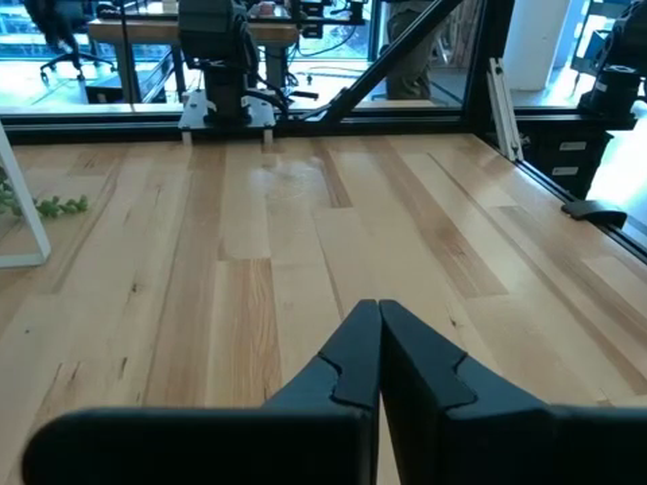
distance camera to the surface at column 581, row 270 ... 361 mm
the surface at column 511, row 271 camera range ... 358 mm
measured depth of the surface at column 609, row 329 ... 299 mm
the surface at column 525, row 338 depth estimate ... 291 mm
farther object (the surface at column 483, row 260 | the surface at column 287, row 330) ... The surface at column 483, row 260
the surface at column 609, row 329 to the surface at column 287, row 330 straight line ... 227 mm
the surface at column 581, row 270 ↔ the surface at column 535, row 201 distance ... 130 mm
